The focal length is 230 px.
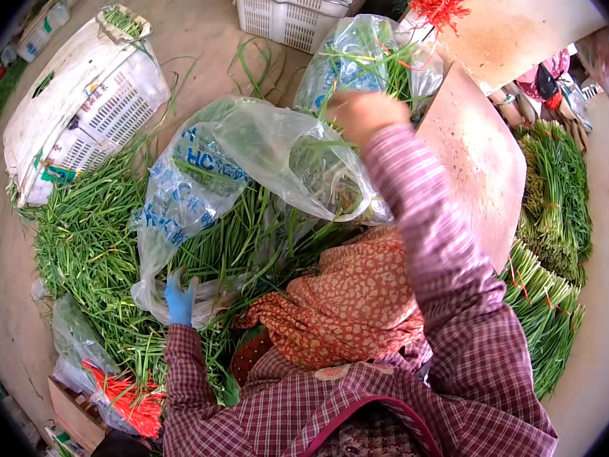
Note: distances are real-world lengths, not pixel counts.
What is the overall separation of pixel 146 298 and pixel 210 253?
21.7 cm

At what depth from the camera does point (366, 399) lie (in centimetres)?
16.8

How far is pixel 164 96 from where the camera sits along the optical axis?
61.2 centimetres

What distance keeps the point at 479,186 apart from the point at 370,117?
14.76 inches

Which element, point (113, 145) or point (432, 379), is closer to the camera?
point (432, 379)

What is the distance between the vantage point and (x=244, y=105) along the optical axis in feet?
1.644

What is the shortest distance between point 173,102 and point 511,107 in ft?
5.555

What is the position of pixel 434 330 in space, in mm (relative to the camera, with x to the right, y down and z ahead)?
(189, 152, 281)

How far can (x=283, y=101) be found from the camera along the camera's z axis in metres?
0.730

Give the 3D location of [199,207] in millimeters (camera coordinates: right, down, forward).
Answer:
(-244, -47, 504)

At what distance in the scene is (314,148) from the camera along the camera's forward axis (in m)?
0.464

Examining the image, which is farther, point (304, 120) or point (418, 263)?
point (304, 120)

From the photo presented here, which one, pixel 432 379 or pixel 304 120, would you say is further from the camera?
pixel 304 120

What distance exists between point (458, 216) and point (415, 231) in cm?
6.4

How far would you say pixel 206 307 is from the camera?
542 mm

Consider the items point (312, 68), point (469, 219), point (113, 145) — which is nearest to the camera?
point (469, 219)

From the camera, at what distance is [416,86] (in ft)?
1.362

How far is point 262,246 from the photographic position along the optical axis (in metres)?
0.584

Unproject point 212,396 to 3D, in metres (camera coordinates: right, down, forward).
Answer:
(-0.184, 0.330, 0.345)

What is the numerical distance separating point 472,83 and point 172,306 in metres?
0.943

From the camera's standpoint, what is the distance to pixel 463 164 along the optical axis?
0.402 m

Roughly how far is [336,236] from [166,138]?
0.666m

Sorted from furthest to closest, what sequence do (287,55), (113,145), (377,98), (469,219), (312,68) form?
1. (287,55)
2. (113,145)
3. (312,68)
4. (469,219)
5. (377,98)
